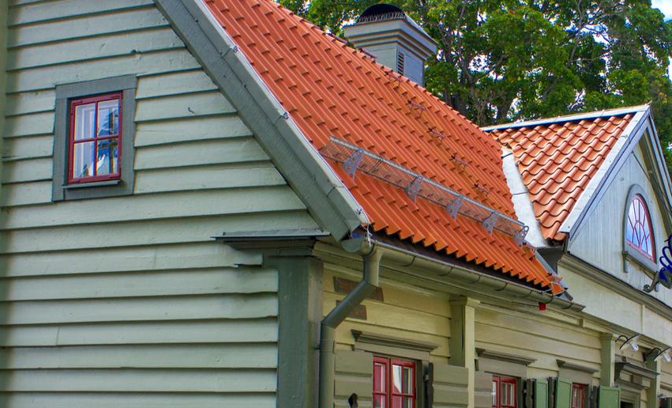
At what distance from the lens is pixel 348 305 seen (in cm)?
753

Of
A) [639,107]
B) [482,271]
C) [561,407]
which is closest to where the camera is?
[482,271]

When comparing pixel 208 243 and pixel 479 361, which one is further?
pixel 479 361

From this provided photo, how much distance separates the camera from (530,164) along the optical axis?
45.1 ft

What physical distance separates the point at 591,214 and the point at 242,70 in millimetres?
5910

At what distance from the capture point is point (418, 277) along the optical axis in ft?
28.9

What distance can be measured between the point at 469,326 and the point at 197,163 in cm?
286

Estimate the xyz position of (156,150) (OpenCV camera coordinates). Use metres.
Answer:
(-1.22, -0.36, 8.29)

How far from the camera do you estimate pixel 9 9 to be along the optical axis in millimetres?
9115

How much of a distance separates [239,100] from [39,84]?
74.0 inches

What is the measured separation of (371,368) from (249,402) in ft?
3.12

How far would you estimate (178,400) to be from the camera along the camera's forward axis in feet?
26.0

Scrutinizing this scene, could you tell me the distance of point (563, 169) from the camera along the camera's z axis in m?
13.3

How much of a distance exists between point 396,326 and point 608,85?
59.1 feet

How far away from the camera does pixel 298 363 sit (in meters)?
7.42

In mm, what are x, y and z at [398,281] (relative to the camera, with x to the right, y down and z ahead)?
(457, 569, 8546)

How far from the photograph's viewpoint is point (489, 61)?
25283 millimetres

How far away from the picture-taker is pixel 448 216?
981 centimetres

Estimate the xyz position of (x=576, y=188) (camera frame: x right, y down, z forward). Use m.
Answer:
(2.63, -0.18, 12.59)

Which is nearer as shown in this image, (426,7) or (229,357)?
(229,357)

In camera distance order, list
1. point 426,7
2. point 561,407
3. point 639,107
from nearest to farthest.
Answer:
point 561,407
point 639,107
point 426,7

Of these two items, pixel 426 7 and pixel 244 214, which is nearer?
pixel 244 214

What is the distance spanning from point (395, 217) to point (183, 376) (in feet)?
5.96
